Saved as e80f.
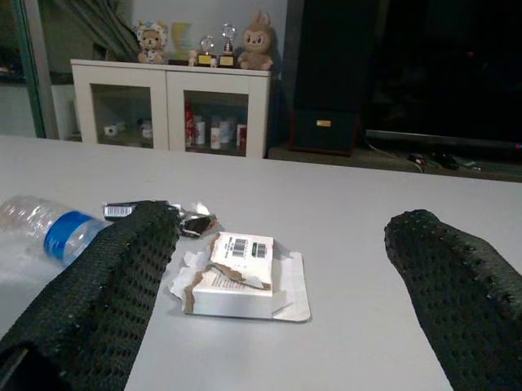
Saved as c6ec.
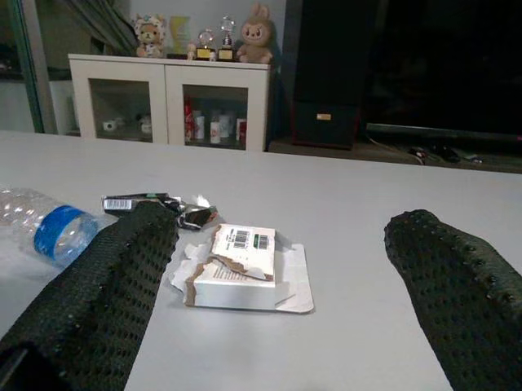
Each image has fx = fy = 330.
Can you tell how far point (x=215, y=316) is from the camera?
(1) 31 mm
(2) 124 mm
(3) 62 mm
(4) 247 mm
(4)
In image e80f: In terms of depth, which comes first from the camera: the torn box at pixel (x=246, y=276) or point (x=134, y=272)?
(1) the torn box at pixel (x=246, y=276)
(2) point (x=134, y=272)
(2)
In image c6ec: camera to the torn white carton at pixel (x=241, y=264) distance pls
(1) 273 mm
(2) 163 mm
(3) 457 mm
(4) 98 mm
(1)
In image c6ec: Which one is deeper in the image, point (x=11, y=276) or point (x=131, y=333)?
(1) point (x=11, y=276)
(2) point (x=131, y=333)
(1)
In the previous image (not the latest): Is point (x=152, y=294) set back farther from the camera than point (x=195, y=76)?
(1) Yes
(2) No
(2)
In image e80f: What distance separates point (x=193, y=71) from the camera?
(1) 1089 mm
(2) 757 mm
(1)
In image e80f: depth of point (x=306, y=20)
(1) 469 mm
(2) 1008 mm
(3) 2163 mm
(2)
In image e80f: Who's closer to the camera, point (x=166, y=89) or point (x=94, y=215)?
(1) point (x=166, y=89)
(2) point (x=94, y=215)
(2)
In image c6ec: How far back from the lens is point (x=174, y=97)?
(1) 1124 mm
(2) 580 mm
(1)
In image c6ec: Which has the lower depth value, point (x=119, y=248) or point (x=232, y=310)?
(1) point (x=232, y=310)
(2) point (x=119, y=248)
(2)
